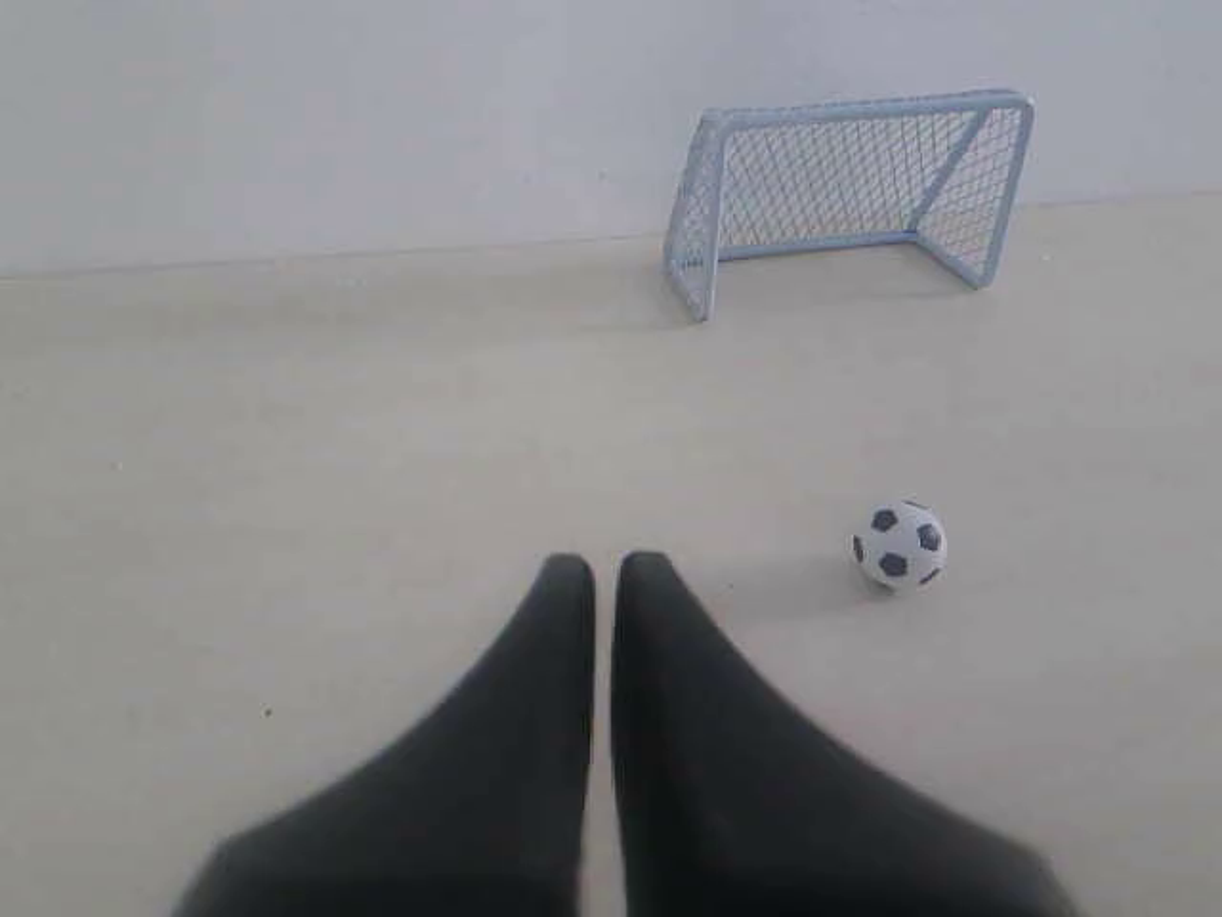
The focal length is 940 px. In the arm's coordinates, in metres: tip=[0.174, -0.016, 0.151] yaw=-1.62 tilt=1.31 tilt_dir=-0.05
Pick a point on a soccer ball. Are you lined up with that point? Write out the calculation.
Soccer ball: at (902, 545)
Spot straight below the gripper: below the image
Offset right in the image ~ 0.113 m
Offset up in the image ~ 0.189 m
Image right, in the arm's axes = (cos(yaw), sin(yaw)) = (cos(-1.62), sin(-1.62)) = (-0.049, -0.999)
Image up, in the arm's axes = (-sin(yaw), cos(yaw)) = (0.999, -0.049)
Move = offset right * image right + offset up * image up = 0.113 * (-0.049, -0.999) + 0.189 * (0.999, -0.049) = (0.183, -0.122) m
New position = tip + move = (0.174, -0.016) + (0.183, -0.122) = (0.357, -0.138) m
Distance to move = sqrt(0.183**2 + (-0.122)**2) = 0.220 m
Lined up (within 0.02 m)? 0.220 >= 0.02, so no
